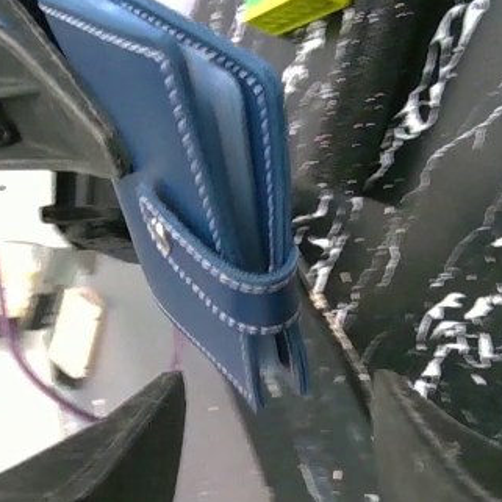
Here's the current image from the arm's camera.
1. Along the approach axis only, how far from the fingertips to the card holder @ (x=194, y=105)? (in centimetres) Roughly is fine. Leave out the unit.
2
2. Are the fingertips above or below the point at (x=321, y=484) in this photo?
above
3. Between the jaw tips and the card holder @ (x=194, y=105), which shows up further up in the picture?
the card holder @ (x=194, y=105)
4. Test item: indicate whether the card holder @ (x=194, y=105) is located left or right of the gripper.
left
